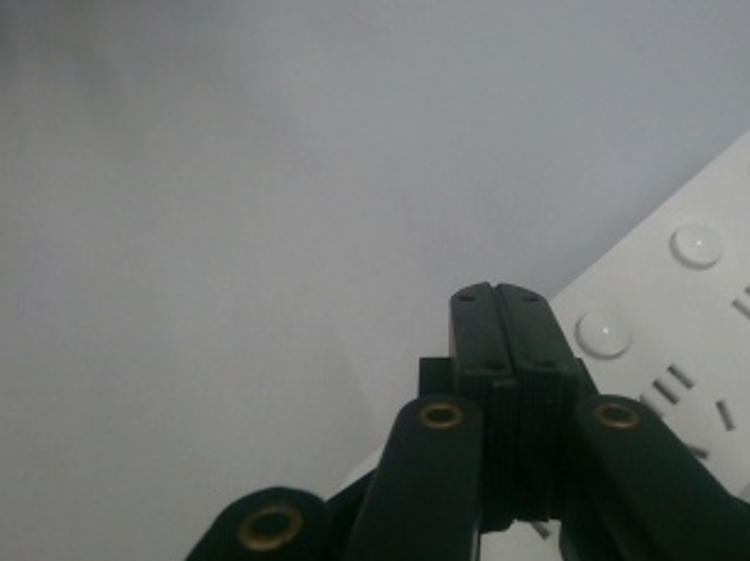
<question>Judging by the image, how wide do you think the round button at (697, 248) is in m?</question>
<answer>0.014m</answer>
